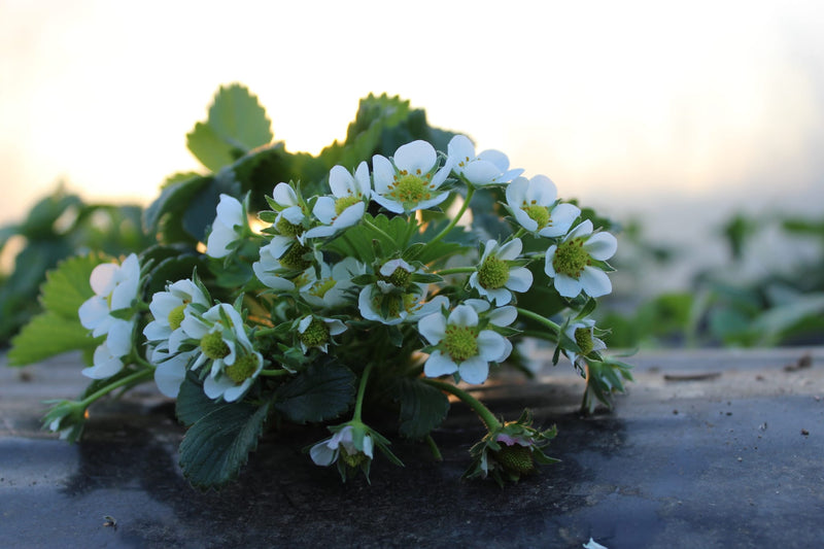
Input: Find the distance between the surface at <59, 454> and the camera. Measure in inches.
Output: 14.4 inches
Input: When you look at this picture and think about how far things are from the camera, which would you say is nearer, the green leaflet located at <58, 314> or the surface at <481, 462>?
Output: The surface at <481, 462>
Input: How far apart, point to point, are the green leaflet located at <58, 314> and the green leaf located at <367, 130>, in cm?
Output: 14.8 centimeters
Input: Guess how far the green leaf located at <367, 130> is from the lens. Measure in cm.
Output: 37.3 centimeters
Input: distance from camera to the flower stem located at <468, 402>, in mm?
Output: 340 millimeters
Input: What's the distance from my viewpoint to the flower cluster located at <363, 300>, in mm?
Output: 303 millimeters
